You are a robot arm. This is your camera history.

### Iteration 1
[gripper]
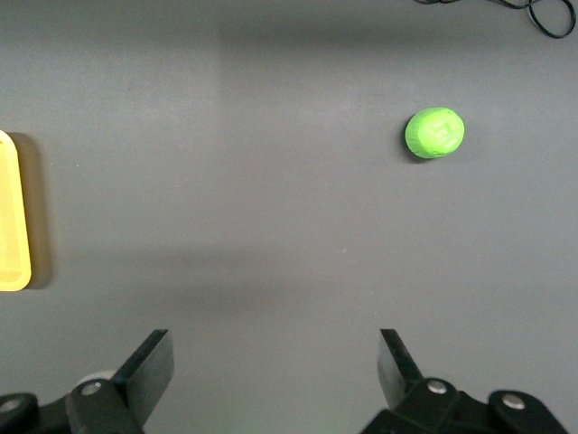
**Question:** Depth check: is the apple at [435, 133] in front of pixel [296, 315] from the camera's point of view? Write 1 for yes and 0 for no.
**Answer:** 1


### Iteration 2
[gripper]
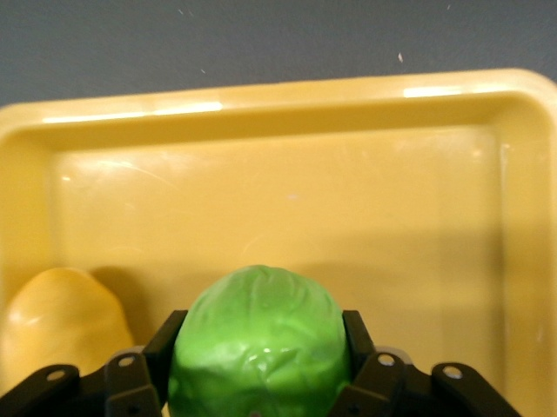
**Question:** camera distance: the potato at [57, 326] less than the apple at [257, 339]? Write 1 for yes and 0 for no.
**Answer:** 0

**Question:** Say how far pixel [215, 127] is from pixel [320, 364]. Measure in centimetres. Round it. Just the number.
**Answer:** 14

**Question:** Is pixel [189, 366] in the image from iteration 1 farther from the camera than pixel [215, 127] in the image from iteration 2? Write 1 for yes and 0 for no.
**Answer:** 1

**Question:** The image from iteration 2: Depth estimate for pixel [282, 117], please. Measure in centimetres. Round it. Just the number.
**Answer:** 19

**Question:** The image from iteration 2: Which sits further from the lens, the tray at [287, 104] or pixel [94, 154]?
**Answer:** pixel [94, 154]

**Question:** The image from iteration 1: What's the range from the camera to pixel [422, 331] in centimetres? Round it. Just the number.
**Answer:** 60

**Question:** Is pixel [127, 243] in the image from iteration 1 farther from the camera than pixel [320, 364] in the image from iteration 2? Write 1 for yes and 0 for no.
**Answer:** 1

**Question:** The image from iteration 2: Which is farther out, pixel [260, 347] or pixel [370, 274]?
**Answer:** pixel [370, 274]

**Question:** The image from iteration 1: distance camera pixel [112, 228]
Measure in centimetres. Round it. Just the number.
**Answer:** 58

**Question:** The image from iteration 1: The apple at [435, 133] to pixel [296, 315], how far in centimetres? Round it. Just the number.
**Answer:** 36

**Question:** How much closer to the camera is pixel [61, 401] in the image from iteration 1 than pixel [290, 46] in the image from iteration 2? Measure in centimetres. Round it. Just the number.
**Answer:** 10

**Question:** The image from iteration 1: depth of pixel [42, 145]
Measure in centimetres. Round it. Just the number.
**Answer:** 56

